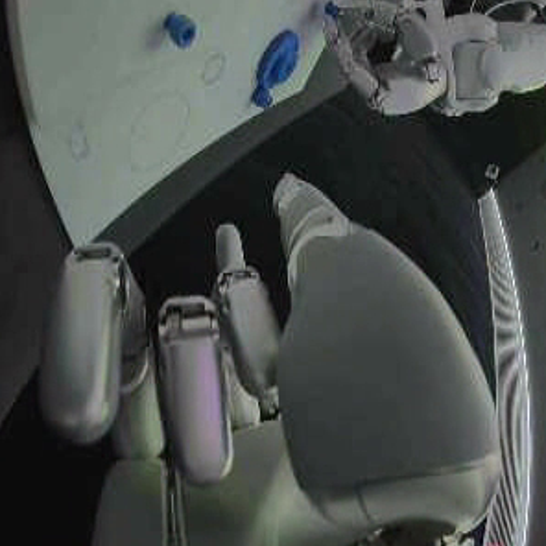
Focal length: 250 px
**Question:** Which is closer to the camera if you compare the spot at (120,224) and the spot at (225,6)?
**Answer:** the spot at (225,6)

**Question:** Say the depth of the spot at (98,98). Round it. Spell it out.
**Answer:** eleven centimetres

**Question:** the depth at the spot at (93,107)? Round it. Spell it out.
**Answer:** eleven centimetres

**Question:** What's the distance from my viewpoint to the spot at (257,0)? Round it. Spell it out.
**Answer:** fifteen centimetres

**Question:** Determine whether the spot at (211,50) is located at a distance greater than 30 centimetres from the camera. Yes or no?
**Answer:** no

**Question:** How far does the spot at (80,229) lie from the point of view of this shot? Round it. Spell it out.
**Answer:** seventeen centimetres

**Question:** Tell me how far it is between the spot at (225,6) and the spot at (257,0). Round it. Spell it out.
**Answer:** four centimetres

